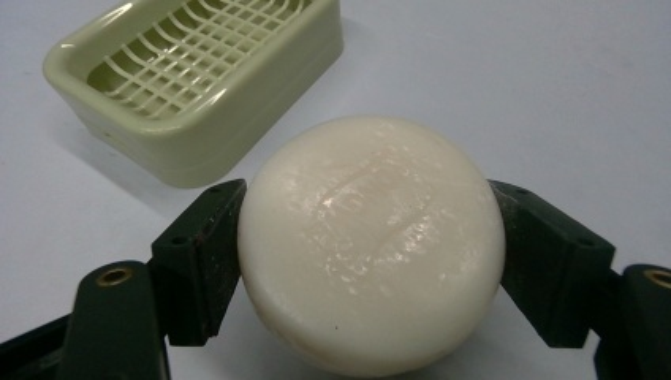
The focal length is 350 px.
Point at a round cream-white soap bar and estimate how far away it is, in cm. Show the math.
Position in the image: (371, 244)
Edges: (239, 247), (504, 247)
Apparent size = 504 - 239 = 265 px
True size ~ 5.8 cm
Distance = focal length * true size / apparent size = 350 * 5.8 / 265 = 7.7 cm
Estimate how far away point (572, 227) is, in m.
0.071
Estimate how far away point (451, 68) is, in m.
0.176
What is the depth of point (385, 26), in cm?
19.5
